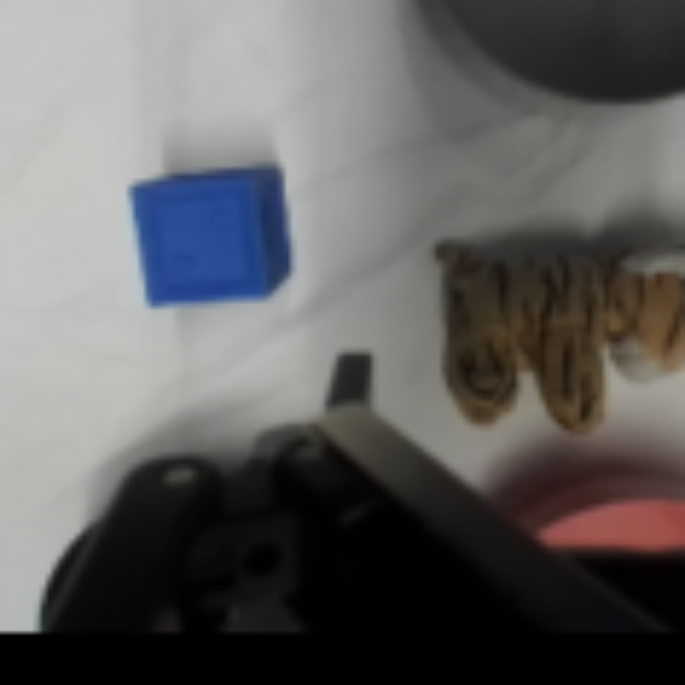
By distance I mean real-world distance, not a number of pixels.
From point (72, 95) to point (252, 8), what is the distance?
99 mm

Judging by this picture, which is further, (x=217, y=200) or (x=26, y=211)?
(x=26, y=211)

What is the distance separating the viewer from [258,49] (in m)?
0.334

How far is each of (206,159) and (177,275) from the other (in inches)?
2.70

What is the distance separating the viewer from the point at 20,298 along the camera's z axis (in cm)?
38.8

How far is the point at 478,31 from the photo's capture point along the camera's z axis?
280 millimetres

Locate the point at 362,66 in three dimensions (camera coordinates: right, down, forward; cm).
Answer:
(1.0, -13.4, 33.0)

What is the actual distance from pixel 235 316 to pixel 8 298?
119 mm

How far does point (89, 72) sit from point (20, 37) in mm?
36

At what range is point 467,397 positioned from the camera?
30.7 centimetres

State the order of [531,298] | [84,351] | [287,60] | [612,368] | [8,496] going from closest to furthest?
[531,298], [287,60], [612,368], [84,351], [8,496]

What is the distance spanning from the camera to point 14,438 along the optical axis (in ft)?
1.360

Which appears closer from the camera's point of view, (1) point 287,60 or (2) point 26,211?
(1) point 287,60

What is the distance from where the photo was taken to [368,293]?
1.197ft

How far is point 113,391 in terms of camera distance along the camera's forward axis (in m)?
0.399

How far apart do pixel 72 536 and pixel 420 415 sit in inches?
8.32

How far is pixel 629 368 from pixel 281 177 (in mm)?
194

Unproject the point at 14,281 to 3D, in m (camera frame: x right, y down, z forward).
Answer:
(-0.169, -0.033, 0.386)

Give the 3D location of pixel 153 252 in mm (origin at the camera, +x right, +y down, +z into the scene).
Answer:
(-83, -41, 320)

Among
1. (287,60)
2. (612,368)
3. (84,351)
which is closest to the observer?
(287,60)

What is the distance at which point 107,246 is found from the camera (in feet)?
1.226

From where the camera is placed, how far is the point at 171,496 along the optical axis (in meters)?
0.102

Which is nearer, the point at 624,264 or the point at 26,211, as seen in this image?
the point at 624,264
